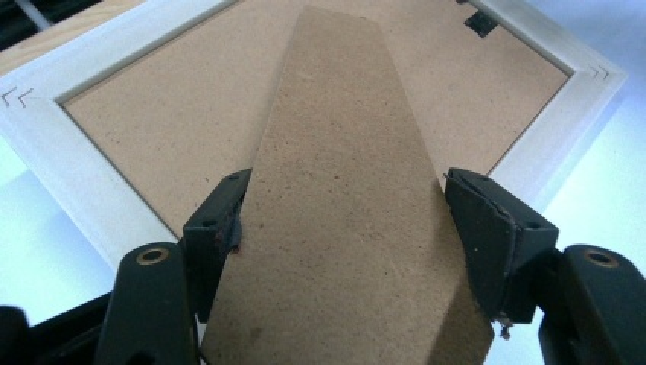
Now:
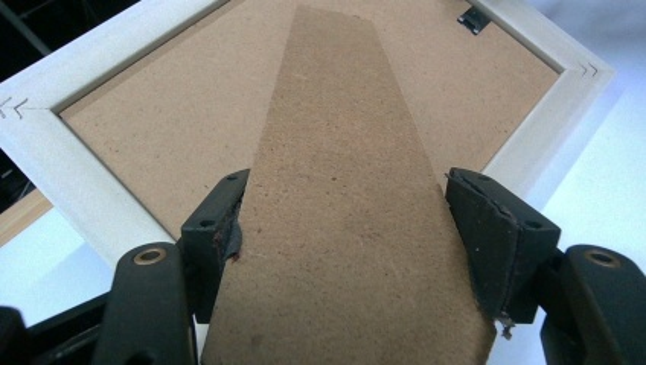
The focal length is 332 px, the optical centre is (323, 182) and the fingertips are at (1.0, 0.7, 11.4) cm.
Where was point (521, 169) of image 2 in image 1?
[533, 168]
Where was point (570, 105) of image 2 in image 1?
[582, 107]
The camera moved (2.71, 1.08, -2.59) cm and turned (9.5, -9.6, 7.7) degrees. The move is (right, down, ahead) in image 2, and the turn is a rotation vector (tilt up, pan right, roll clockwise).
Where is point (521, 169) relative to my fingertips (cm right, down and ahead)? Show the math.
In image 1: (533, 168)
Lens distortion: small
Without the rotation = (533, 168) rotated by (-9.5, 9.6, -7.7) degrees = (620, 189)
Parallax in x = 620 − 521 = 99 px
Pixels from centre = 620 − 323 = 297 px
Depth = (focal length × move right − pixels from centre × move ahead) / parallax = (332 × 2.71 − 297 × (-2.59)) / 99 = (899.72 − (-769.23)) / 99 = 1668.95 / 99 = 16.9 cm
Right of the camera = (x − centre x) × depth / focal length = (521 − 323) × 16.9 / 332 = 10.1 cm
Down from the camera = (y − centre y) × depth / focal length = (169 − 182) × 16.9 / 332 = -0.7 cm
Offset = (right, down, depth) − fingertips = (10.1, -0.7, 16.9) − (1.0, 0.7, 11.4) = (9.1, -1.4, 5.5) cm
Between the fingers? no
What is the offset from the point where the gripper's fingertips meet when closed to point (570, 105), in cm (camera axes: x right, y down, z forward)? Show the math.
In image 1: (582, 107)
Lens distortion: small
Without the rotation = (582, 107) rotated by (-9.5, 9.6, -7.7) degrees = (663, 114)
Parallax in x = 663 − 570 = 93 px
Pixels from centre = 663 − 323 = 340 px
Depth = (focal length × move right − pixels from centre × move ahead) / parallax = (332 × 2.71 − 340 × (-2.59)) / 93 = (899.72 − (-880.6)) / 93 = 1780.32 / 93 = 19.1 cm
Right of the camera ≈ 14.4 cm
Down from the camera ≈ -4.5 cm
Offset = (right, down, depth) − fingertips = (14.4, -4.5, 19.1) − (1.0, 0.7, 11.4) = (13.4, -5.2, 7.7) cm
Between the fingers? no
